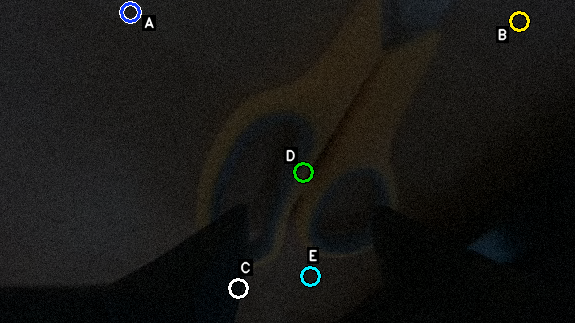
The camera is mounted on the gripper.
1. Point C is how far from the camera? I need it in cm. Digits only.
8.1
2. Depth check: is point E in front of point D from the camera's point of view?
No.
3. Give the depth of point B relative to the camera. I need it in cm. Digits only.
8.3
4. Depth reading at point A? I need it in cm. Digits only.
7.1
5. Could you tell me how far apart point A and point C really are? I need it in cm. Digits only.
7.1
